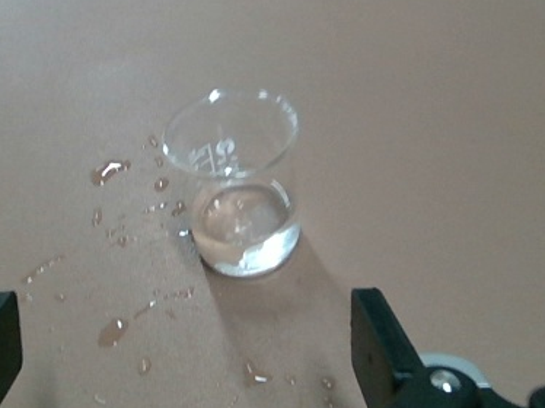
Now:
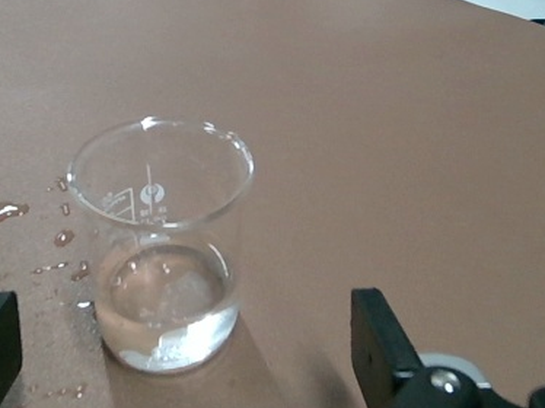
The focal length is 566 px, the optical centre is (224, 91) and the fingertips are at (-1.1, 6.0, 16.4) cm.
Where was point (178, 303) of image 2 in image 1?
[254, 227]
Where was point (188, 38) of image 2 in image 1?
out of view
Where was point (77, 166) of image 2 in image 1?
[168, 137]
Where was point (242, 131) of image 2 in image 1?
[294, 87]
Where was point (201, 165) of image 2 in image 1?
[260, 123]
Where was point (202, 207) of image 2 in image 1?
[264, 155]
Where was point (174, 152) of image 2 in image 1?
[238, 115]
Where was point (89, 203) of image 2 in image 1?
[179, 162]
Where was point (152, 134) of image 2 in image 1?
[219, 104]
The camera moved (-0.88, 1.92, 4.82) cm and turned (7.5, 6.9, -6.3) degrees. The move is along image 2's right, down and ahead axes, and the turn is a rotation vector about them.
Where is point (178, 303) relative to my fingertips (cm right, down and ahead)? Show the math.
Same point in image 1: (254, 227)
Lens distortion: small
Corrected for the turn = (254, 227) rotated by (-7.5, -6.9, 6.3) degrees = (166, 308)
Disparity in x = 166 - 178 = -12 px
Pixels from centre = 166 - 224 = -58 px
Depth = (focal length * move right - pixels from centre * move ahead) / disparity = (566 * (-0.88) - (-58) * 4.82) / (-12) = (-498.08 - (-279.56)) / (-12) = -218.52 / (-12) = 18.2 cm
Right of the camera = (x - centre x) * depth / focal length = (178 - 224) * 18.2 / 566 = -1.5 cm
Down from the camera = (y - centre y) * depth / focal length = (303 - 91) * 18.2 / 566 = 6.8 cm
Offset = (right, down, depth) - fingertips = (-1.5, 6.8, 18.2) - (-1.1, 6.0, 16.4) = (-0.4, 0.8, 1.8) cm
Would the fingertips close on that exact spot? no
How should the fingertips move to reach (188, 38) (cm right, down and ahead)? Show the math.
Same point in image 1: out of view, so can't triangulate
Estimated depth ≈ 37.5 cm
Right of the camera = (x - centre x) * depth / focal length = (188 - 224) * 37.5 / 566 = -2.4 cm
Down from the camera = (y - centre y) * depth / focal length = (38 - 91) * 37.5 / 566 = -3.5 cm
Offset = (right, down, depth) - fingertips = (-2.4, -3.5, 37.5) - (-1.1, 6.0, 16.4) = (-1.3, -9.5, 21.1) cm
Would the fingertips close on that exact spot? no
